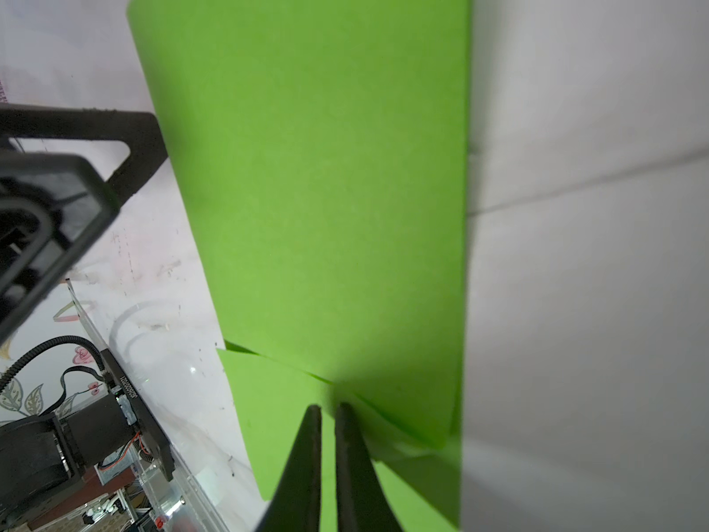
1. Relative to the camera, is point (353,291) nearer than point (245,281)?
Yes
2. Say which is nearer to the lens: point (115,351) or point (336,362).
point (336,362)
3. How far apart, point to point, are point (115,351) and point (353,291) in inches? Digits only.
17.6
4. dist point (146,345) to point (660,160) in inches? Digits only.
12.1
